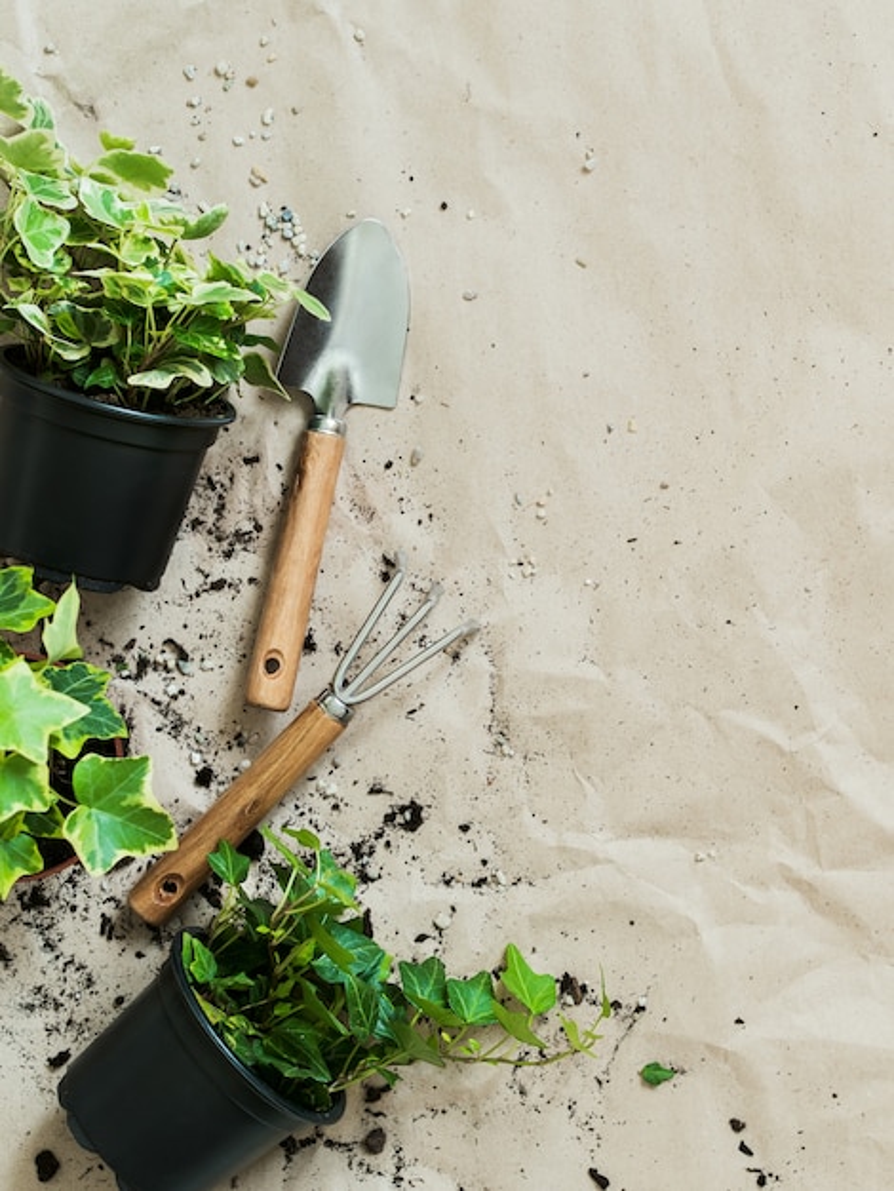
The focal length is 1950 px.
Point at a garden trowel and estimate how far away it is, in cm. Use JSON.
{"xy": [330, 387], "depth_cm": 107.2}
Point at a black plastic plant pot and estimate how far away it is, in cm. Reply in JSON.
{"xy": [174, 1096], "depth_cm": 98.6}
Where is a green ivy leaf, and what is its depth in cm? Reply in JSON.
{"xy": [116, 813], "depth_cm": 92.1}
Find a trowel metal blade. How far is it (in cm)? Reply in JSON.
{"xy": [352, 324], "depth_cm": 107.2}
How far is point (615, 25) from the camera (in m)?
1.080
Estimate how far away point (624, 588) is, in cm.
109.2
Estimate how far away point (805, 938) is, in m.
1.085
